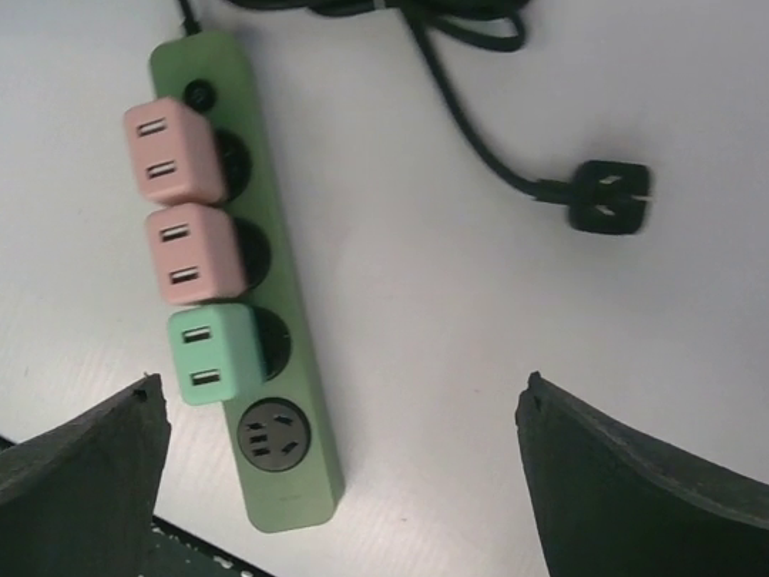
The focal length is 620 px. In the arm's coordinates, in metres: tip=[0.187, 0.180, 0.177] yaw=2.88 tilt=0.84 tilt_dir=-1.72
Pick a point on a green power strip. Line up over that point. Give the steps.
Green power strip: at (292, 483)
Spot straight below the gripper: (384, 330)
Error right in the picture ≈ -0.042 m
Error up in the picture ≈ -0.073 m
Picture right, in the arm's axes = (cos(yaw), sin(yaw)) = (cos(2.88), sin(2.88)) = (-0.966, 0.259)
Picture up, in the arm's axes = (-sin(yaw), cos(yaw)) = (-0.259, -0.966)
Move = error right * picture right + error up * picture up = -0.042 * (-0.966, 0.259) + (-0.073) * (-0.259, -0.966) = (0.059, 0.060) m
Goal = tip + move = (0.187, 0.180) + (0.059, 0.060) = (0.246, 0.240) m
Length of the move = sqrt(0.059^2 + 0.060^2) = 0.084 m
Lined up to begin with (within 0.02 m)? 0.084 >= 0.02, so no
